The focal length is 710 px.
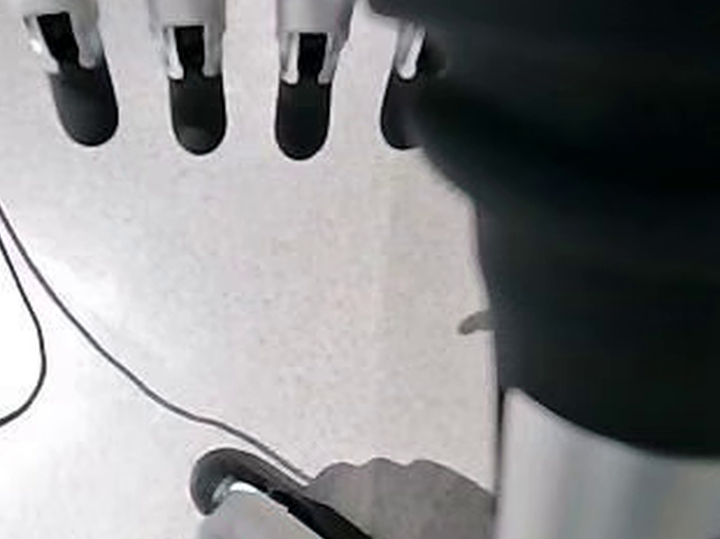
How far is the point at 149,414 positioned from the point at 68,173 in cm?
22.8

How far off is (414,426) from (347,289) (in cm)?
13.3

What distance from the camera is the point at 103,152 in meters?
0.64

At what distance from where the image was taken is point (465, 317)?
0.65 m

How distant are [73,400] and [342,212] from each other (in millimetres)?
289

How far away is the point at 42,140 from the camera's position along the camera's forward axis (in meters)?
0.63

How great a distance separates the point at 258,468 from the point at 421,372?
0.16m

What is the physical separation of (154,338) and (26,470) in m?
0.15

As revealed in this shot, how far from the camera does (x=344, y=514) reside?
578mm

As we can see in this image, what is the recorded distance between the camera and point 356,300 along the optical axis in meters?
0.64

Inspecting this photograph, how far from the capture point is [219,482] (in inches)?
21.48

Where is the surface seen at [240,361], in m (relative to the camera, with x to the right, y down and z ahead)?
(-0.102, 0.077, 0.600)

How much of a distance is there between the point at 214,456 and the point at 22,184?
29.3 centimetres

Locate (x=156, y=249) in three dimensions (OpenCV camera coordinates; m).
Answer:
(-0.178, -0.019, 0.617)

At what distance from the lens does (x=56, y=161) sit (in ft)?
2.05

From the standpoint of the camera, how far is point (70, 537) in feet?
1.72

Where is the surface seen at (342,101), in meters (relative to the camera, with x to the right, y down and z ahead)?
(-0.020, -0.151, 0.695)

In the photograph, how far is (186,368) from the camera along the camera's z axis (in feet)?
1.93
